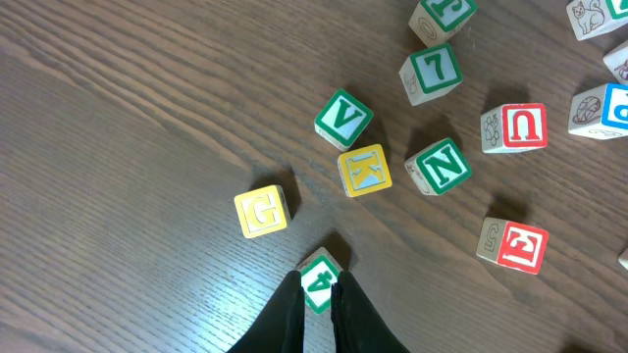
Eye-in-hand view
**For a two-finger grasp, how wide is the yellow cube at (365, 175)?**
I'd estimate 31 mm.

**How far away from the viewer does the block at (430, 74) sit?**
That's 216 mm.

